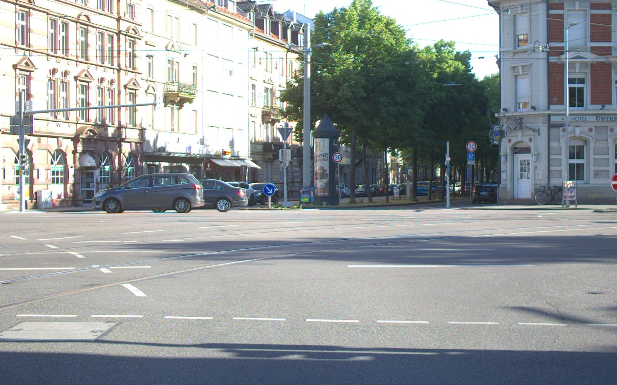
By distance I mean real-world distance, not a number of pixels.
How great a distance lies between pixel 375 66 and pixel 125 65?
662 inches

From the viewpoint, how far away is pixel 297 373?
813 cm

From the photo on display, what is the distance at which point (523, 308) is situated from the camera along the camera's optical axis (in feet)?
39.9

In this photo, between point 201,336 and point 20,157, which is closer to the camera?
point 201,336

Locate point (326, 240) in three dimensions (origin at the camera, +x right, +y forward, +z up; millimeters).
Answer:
(410, 22996, -1079)

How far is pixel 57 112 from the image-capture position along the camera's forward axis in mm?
64265

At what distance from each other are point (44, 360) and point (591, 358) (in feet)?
14.3

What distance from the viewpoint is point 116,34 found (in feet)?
236

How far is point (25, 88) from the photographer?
60.8 metres

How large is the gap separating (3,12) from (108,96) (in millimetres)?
12880

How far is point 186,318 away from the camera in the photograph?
10805 millimetres

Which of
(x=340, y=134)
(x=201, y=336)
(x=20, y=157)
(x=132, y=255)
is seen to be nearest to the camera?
(x=201, y=336)

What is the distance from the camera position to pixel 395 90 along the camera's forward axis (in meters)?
71.3

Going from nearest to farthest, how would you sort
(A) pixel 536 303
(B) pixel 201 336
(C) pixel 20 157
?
(B) pixel 201 336
(A) pixel 536 303
(C) pixel 20 157

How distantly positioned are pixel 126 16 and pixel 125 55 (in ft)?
8.17

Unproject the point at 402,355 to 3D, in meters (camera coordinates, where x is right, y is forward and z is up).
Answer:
(0.79, 9.04, -1.36)

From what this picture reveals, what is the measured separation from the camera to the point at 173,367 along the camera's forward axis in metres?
8.36

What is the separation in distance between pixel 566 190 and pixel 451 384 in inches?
2011

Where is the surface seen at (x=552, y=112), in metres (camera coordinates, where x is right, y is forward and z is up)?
(12.81, 57.39, 3.94)

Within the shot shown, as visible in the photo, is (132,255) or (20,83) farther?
(20,83)

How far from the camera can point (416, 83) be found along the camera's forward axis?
69594mm

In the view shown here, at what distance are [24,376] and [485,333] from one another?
4.51 metres
